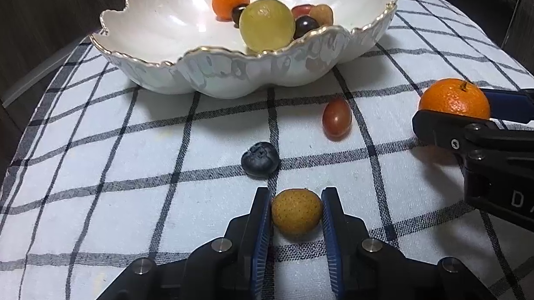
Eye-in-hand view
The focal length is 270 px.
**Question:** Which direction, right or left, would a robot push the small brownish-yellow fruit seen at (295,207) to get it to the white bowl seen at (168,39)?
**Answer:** Left

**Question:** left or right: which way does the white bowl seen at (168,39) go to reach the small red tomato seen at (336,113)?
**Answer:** Right

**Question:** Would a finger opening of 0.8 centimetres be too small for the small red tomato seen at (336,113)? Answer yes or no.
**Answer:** Yes

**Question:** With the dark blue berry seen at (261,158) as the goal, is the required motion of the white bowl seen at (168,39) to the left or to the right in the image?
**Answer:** Right

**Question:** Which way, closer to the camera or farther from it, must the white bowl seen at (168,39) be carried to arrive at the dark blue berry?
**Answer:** Closer

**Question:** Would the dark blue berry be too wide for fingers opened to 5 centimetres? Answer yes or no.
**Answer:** No

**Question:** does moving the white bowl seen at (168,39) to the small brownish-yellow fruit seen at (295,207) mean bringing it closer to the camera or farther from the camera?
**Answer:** Closer

